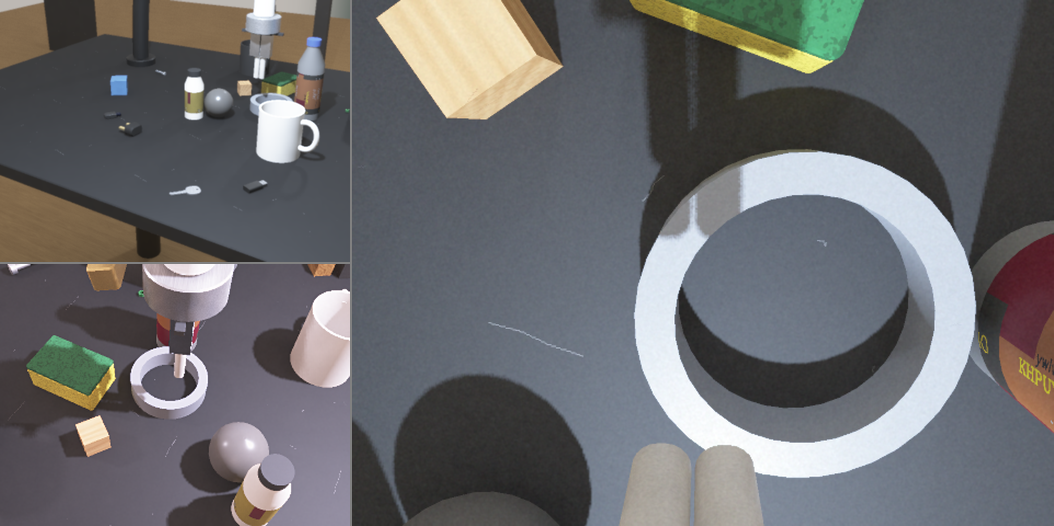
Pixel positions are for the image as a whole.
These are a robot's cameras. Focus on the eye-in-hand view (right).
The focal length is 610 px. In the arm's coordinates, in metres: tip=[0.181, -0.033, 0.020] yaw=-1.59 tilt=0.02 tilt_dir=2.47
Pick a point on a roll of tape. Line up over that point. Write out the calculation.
Roll of tape: pixel (864, 407)
Where the gripper would land: (699, 337)
Offset right in the picture ≈ 0.053 m
Offset up in the picture ≈ -0.017 m
Picture right, in the arm's axes = (cos(yaw), sin(yaw)) = (cos(-1.59), sin(-1.59)) = (-0.019, -1.000)
Picture up, in the arm's axes = (-sin(yaw), cos(yaw)) = (1.000, -0.019)
Move = offset right × picture right + offset up × picture up = 0.053 × (-0.019, -1.000) + (-0.017) × (1.000, -0.019) = (-0.018, -0.053) m
New position = tip + move = (0.181, -0.033) + (-0.018, -0.053) = (0.163, -0.086) m
Length of the move = √((-0.018)² + (-0.053)²) = 0.056 m
Lined up before moving (within 0.02 m)? 0.056 ≥ 0.02, so no
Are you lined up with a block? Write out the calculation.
Block: pixel (471, 51)
Where the gripper would land: (699, 337)
Offset right in the picture ≈ -0.060 m
Offset up in the picture ≈ 0.087 m
Picture right, in the arm's axes = (cos(yaw), sin(yaw)) = (cos(-1.59), sin(-1.59)) = (-0.019, -1.000)
Picture up, in the arm's axes = (-sin(yaw), cos(yaw)) = (1.000, -0.019)
Move = offset right × picture right + offset up × picture up = -0.060 × (-0.019, -1.000) + 0.087 × (1.000, -0.019) = (0.088, 0.058) m
New position = tip + move = (0.181, -0.033) + (0.088, 0.058) = (0.269, 0.025) m
Length of the move = √(0.088² + 0.058²) = 0.105 m
Lined up (within 0.02 m)? 0.105 ≥ 0.02, so no
